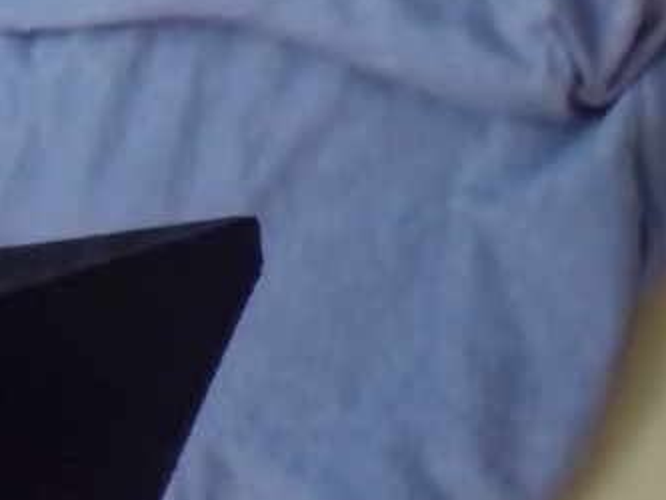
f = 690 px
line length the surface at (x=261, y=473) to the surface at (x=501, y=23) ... 16.7 centimetres.
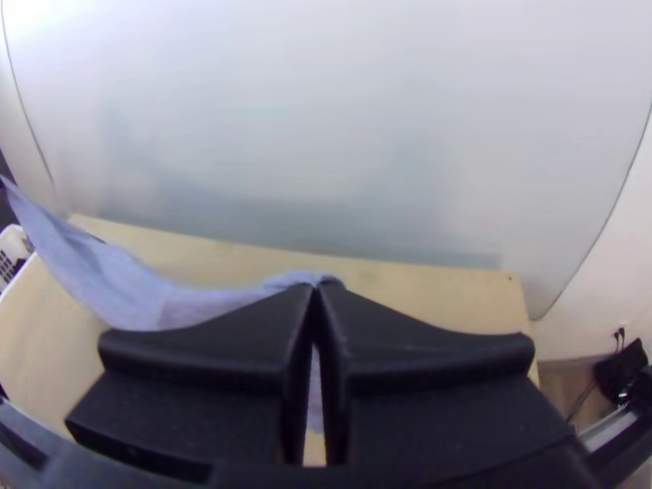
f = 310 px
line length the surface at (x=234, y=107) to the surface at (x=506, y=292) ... 64.6 centimetres.
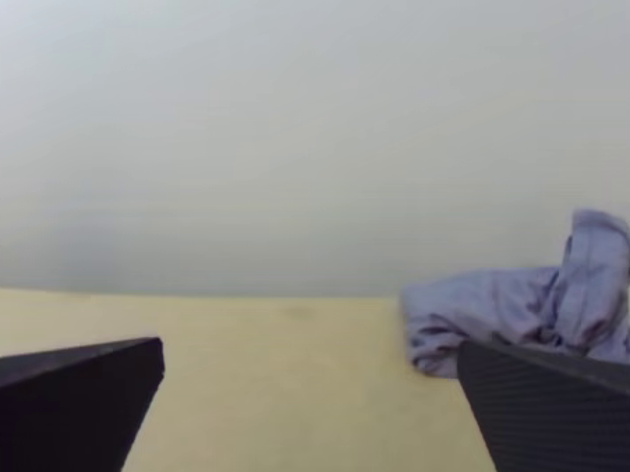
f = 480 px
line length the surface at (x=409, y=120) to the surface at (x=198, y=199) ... 32.0 centimetres.
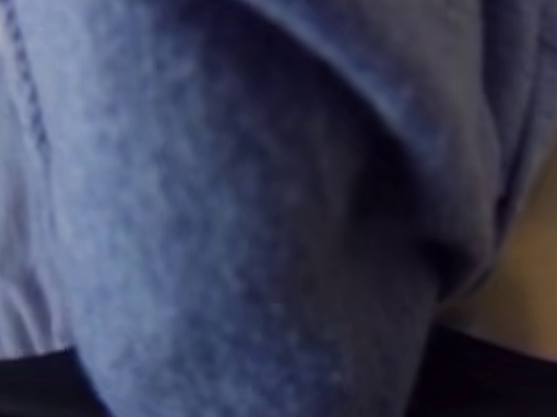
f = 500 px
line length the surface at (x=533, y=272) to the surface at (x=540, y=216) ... 1.3 centimetres.
